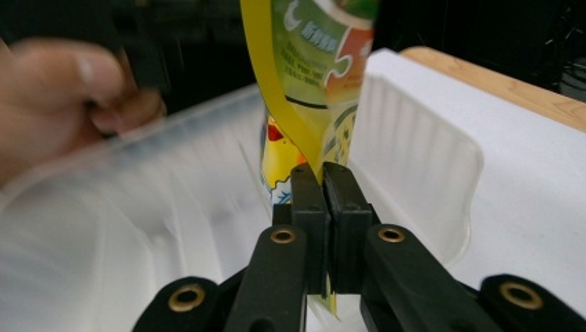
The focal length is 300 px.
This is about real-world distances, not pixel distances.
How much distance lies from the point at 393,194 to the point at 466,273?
73 millimetres

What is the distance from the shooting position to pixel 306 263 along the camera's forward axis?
0.064 m

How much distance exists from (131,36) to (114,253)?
0.561 ft

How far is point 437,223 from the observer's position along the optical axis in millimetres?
210

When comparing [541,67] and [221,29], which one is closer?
[221,29]

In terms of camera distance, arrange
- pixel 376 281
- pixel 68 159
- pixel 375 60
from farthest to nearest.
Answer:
1. pixel 375 60
2. pixel 68 159
3. pixel 376 281

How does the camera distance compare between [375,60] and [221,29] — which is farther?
[375,60]

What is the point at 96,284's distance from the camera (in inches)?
8.47

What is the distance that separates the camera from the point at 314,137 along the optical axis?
0.361 ft

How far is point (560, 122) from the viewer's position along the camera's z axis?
27.5 centimetres

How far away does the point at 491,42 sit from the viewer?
4.000 feet

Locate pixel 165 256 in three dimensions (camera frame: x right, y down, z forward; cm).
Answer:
(-9.4, 6.7, 22.3)

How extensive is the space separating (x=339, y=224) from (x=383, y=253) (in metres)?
0.017

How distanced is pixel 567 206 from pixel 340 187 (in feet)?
0.684

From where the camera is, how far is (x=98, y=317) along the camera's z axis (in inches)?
7.87

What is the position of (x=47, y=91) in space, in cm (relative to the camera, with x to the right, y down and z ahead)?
(-10.7, -3.3, 13.1)

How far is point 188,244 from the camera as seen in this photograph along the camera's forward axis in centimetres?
22.7

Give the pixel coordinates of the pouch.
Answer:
[304,90]
